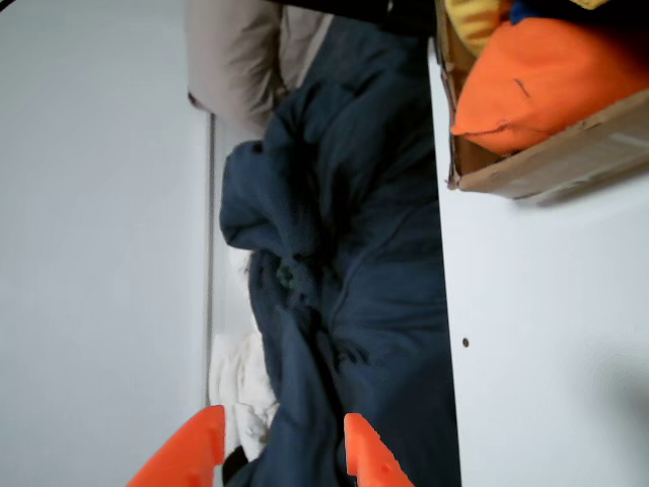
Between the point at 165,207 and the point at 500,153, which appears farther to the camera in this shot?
the point at 165,207

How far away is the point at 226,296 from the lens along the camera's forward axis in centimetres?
111.3

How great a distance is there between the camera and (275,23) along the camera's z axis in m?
0.693

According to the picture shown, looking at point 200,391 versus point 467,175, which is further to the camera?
point 200,391

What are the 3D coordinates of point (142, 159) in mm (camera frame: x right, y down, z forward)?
(-513, -253, 1008)

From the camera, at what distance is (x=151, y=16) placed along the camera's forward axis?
0.970m

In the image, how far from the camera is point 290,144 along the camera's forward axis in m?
0.560

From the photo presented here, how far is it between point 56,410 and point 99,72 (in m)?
0.972

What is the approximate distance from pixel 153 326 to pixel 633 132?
117.3cm

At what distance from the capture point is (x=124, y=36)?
3.151 ft

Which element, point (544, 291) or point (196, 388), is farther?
point (196, 388)

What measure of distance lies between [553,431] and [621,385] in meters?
0.060

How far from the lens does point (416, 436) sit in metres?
0.410

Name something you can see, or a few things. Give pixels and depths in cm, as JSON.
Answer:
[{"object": "dark blue cloth", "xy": [345, 284], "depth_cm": 50.4}, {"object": "box wall", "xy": [548, 162], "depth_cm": 14.9}]

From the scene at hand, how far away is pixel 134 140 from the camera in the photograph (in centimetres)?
99.7

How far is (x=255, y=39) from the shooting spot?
70.6cm

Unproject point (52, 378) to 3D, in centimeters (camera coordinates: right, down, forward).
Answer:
(-78.4, 37.9, 101.6)

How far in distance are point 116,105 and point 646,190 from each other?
45.25 inches
